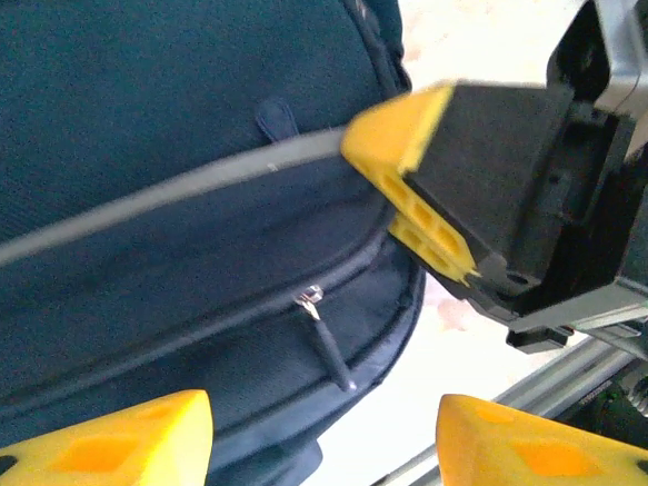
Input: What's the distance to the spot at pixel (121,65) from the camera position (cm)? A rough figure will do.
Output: 17 cm
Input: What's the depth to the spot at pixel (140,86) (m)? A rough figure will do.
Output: 0.17 m
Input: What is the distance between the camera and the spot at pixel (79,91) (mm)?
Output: 166 mm
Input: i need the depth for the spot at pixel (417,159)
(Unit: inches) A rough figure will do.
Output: 5 in
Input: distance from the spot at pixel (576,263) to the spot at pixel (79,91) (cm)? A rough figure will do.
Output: 18 cm
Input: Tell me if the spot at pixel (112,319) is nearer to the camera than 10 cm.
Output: no
